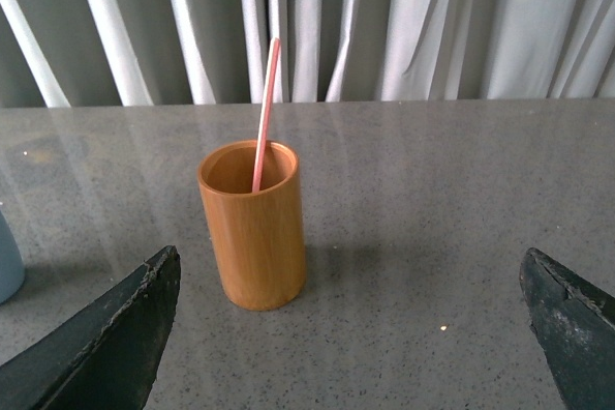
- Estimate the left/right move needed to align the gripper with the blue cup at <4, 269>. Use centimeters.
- 29.1 centimeters left
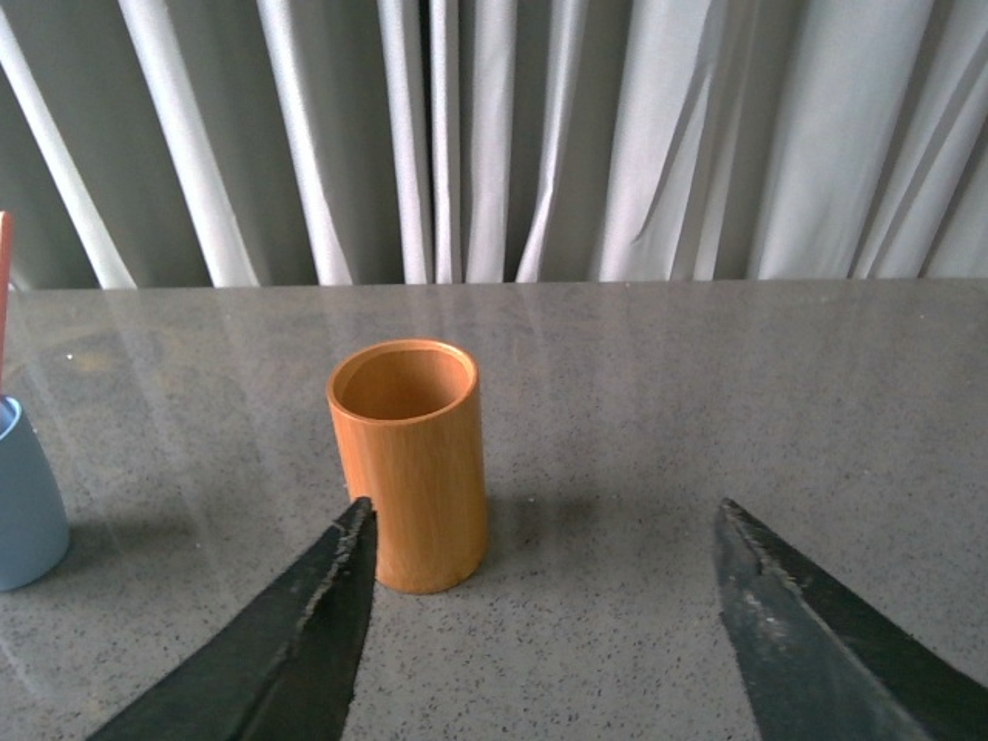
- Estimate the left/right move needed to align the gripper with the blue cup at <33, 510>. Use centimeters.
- 28.2 centimeters left
